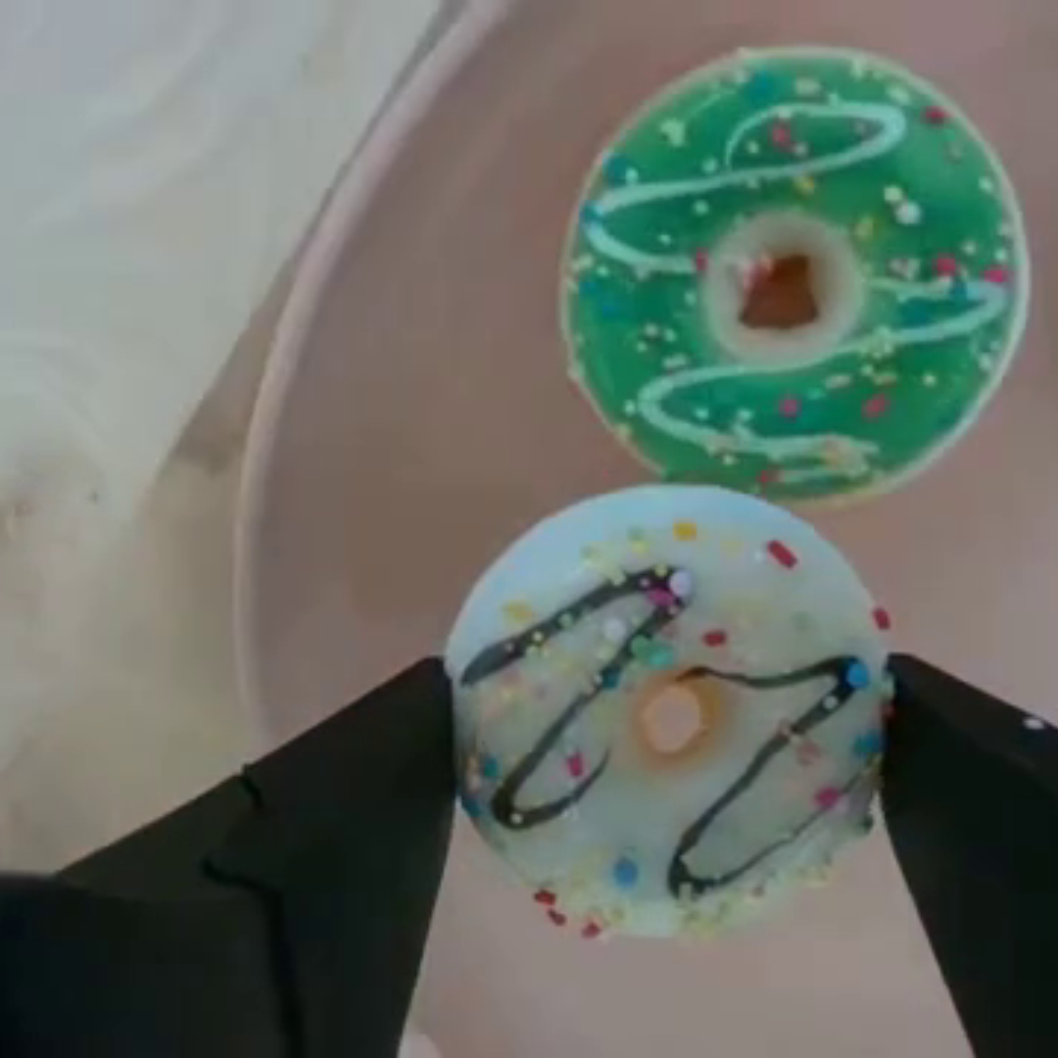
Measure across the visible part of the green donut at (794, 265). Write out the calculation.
Actual span ≈ 4.6 cm
Edge pixels: (565, 274), (1027, 274)
Span in the image = 1027 - 565 = 462 px
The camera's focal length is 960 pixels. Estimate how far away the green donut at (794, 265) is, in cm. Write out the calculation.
Depth = focal length × actual span / span in the image = 960 × 4.6 / 462 = 9.6 cm
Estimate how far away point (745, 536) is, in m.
0.095
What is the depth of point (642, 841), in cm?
9.8
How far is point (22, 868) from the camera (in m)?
0.162
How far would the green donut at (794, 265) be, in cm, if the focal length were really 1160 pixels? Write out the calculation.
Depth = focal length × actual span / span in the image = 1160 × 4.6 / 462 = 11.5 cm
